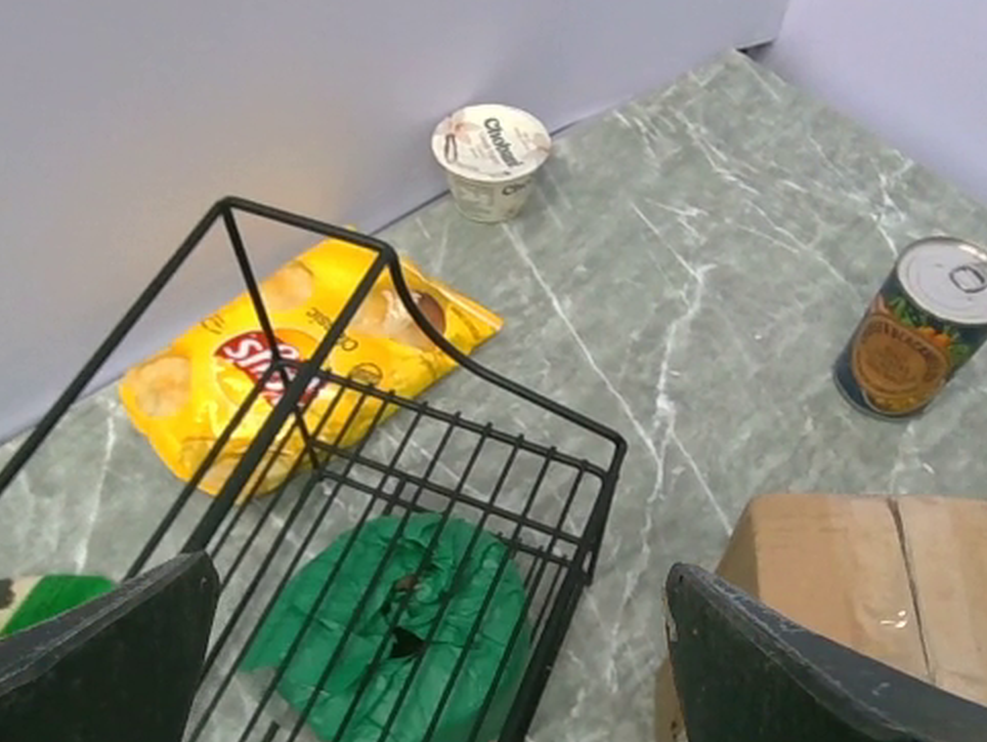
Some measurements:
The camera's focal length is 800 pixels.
- What's the distance from the claw tips to the box seen at <928, 585>?
1) 15 centimeters
2) 22 centimeters
- 2) 22 centimeters
